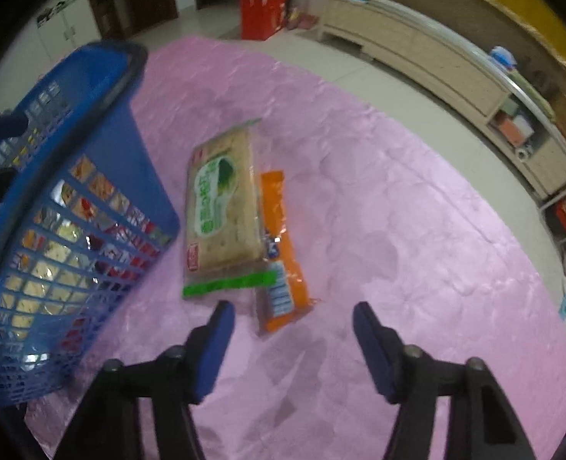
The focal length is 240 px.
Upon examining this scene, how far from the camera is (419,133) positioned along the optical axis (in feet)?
2.639

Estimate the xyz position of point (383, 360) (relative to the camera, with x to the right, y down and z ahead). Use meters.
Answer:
(0.035, 0.046, 0.069)

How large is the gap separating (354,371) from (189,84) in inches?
12.85

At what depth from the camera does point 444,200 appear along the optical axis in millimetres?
174

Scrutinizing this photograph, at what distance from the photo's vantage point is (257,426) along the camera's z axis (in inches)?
4.22

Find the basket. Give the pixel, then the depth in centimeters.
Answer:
(112, 156), 6.9 centimeters

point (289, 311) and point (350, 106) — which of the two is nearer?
point (289, 311)

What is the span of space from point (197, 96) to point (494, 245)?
1.121 ft

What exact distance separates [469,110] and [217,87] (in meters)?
1.266

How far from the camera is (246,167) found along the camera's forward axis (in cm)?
14.4

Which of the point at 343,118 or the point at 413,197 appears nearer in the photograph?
the point at 413,197

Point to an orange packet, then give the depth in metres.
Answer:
(281, 249), 0.133 metres

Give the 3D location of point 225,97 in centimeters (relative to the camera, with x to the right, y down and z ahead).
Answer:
(-6.1, -14.0, 21.5)

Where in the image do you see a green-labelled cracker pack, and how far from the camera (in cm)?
(221,210), 14.0 cm

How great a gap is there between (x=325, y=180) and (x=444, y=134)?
102.8cm

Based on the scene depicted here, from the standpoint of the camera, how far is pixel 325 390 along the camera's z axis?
0.118 metres

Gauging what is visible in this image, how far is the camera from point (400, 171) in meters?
0.182

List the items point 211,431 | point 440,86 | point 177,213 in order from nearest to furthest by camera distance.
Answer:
point 211,431 < point 177,213 < point 440,86

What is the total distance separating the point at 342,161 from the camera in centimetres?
18.3

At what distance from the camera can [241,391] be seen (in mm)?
117
